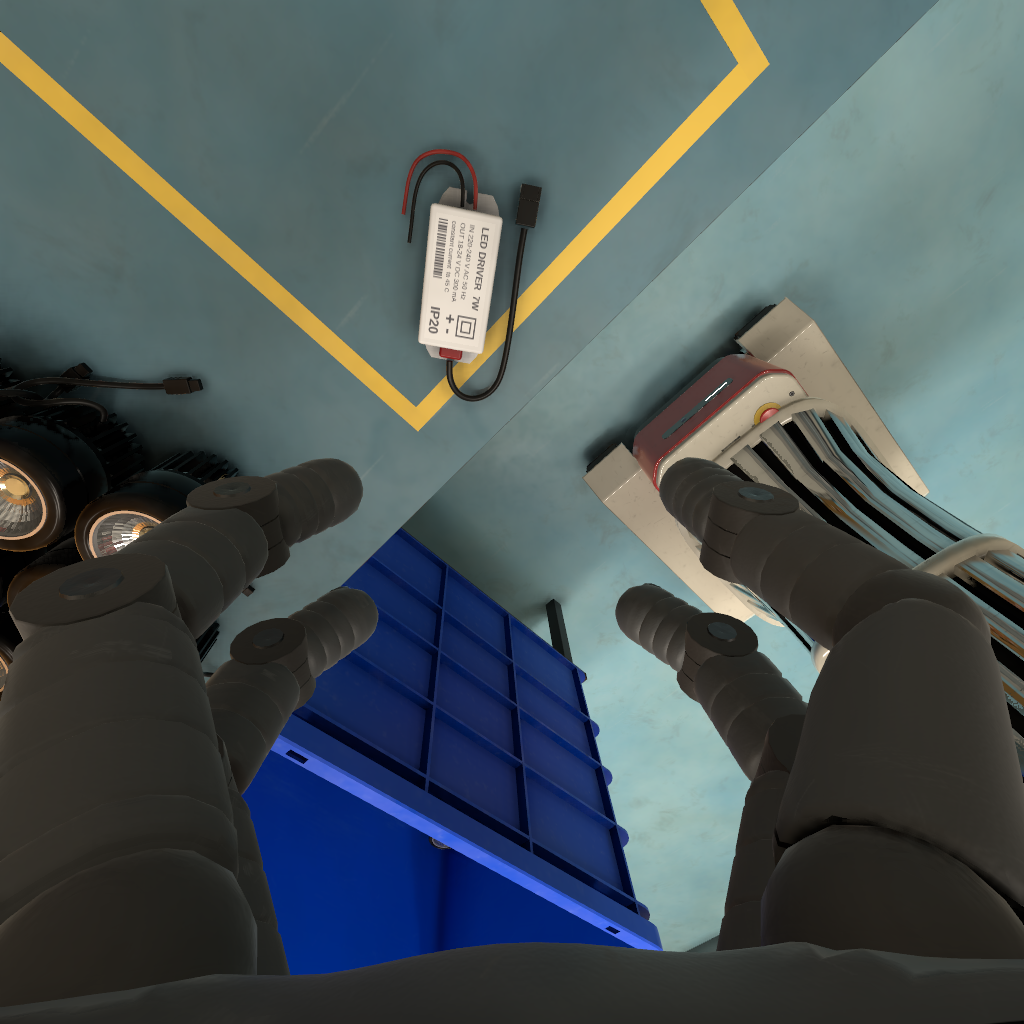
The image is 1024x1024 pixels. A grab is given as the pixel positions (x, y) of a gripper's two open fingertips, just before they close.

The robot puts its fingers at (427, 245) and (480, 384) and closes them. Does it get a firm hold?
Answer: No

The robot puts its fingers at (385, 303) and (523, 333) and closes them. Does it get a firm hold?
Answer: Yes

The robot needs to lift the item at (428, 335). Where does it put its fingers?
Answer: [[404, 270], [514, 290]]

